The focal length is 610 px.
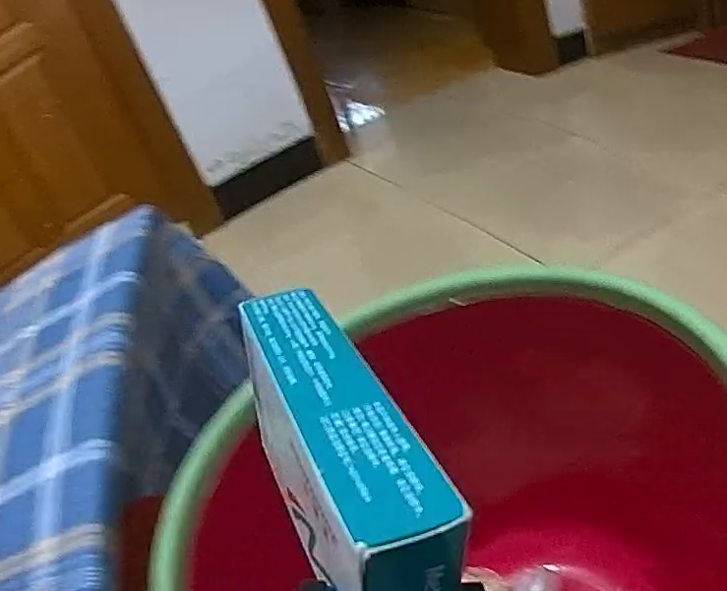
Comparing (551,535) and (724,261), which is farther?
(724,261)

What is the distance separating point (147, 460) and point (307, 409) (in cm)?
20.4

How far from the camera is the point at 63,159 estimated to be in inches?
66.11

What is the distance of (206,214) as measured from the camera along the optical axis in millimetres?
1750

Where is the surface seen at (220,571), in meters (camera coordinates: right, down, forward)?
(-0.064, 0.118, 0.239)

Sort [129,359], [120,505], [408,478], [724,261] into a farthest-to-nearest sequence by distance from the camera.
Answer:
1. [724,261]
2. [129,359]
3. [120,505]
4. [408,478]

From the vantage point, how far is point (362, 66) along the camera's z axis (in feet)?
9.18

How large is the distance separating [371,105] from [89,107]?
1.05 m

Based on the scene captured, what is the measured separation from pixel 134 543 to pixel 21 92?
1.76m

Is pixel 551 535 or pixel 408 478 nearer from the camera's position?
pixel 408 478

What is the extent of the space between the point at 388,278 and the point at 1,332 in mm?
956

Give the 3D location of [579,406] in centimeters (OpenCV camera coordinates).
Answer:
(11.0, 5.3, 29.0)

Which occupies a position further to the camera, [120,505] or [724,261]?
[724,261]

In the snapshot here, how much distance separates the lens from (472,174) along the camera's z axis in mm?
1565

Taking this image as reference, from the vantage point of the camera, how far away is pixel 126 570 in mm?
208

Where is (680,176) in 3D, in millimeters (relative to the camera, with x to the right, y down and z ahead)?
(748, -328, 1310)

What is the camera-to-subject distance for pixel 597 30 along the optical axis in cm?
209.3

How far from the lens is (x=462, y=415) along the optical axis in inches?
12.50

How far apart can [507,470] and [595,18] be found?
7.380ft

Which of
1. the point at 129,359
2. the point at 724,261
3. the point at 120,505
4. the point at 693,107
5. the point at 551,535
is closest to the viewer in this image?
the point at 120,505

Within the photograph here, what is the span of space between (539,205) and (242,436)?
1216 millimetres

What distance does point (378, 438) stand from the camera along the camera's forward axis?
3.99 inches

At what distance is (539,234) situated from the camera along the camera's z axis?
4.132 feet
